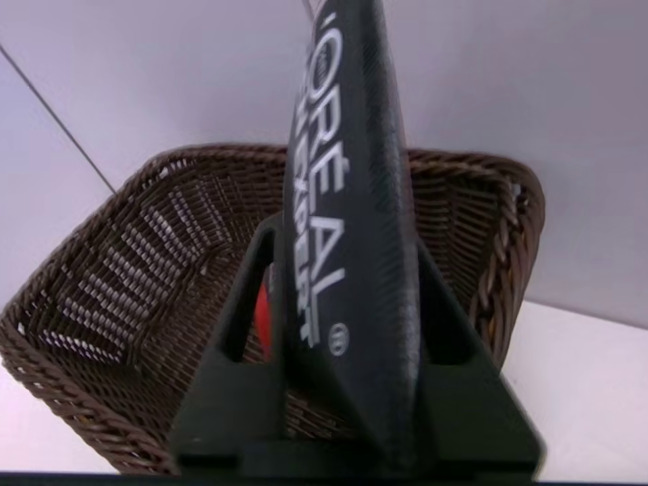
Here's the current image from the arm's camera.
Judging by eye, point 32,291 is 28 cm from the camera.
Judging by eye, point 58,45 is 39 cm from the camera.
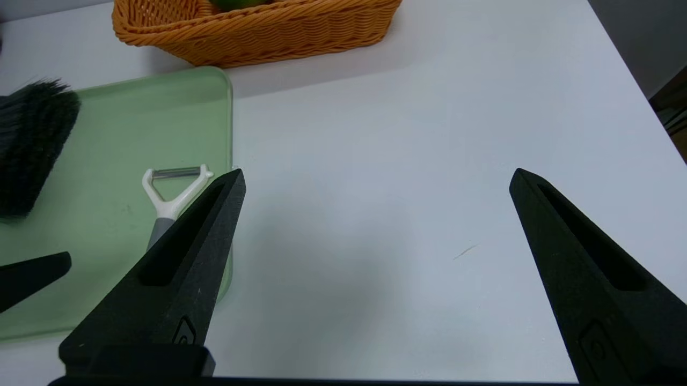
Judging by eye, point 569,369 is 25 cm from the camera.
Judging by eye, point 371,240 is 30 cm from the camera.
